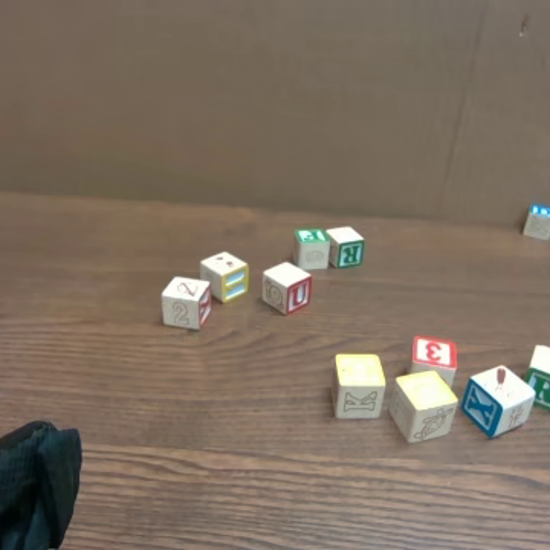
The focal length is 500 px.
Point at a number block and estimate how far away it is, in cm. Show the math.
Position in the image: (497, 405)
Endpoints: (473, 375), (522, 424)
Span in pixels = √((522 - 473)² + (424 - 375)²) = 69 px
True span ≈ 4.5 cm
Depth = focal length · true span / span in pixels = 500 · 4.5 / 69 = 32.6 cm
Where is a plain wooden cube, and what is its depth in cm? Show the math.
Position in the image: (358, 384)
Endpoints: (359, 355), (359, 417)
Span in pixels = 417 - 355 = 62 px
True span ≈ 4.1 cm
Depth = focal length · true span / span in pixels = 500 · 4.1 / 62 = 33.1 cm
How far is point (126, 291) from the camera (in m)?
0.444
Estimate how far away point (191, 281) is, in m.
0.404
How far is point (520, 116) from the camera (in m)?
0.566
